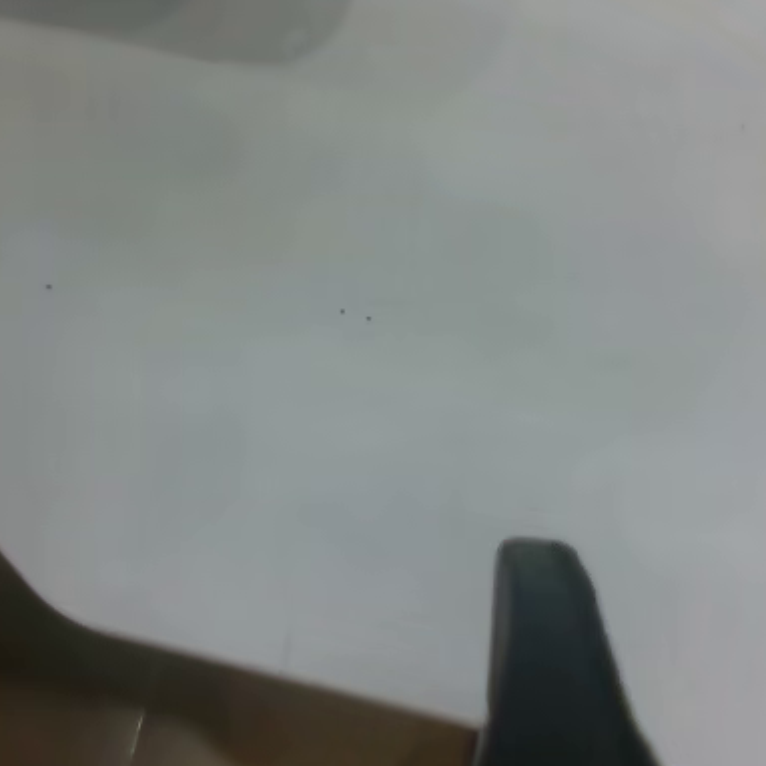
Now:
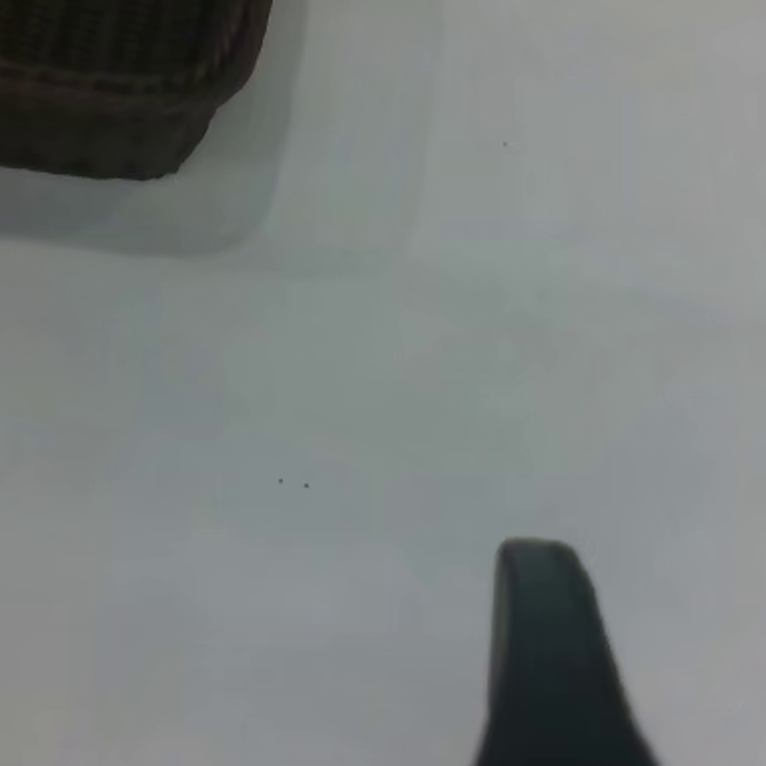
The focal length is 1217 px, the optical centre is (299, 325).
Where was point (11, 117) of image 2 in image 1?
out of view
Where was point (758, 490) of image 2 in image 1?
out of view
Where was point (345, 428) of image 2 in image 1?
[411, 260]
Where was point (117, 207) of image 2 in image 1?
[182, 4]
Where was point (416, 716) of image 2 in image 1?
[462, 559]
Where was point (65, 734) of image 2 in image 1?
[110, 550]
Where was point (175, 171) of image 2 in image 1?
out of view
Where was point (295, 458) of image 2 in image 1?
[357, 289]
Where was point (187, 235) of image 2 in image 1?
[256, 40]
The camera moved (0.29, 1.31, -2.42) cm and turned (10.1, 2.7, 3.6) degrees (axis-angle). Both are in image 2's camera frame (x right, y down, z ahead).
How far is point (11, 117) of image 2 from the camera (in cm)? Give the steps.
In image 1: out of view, so can't triangulate
Depth ≈ 45.8 cm
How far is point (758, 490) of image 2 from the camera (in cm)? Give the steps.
In image 1: out of view, so can't triangulate
Depth ≈ 46.2 cm
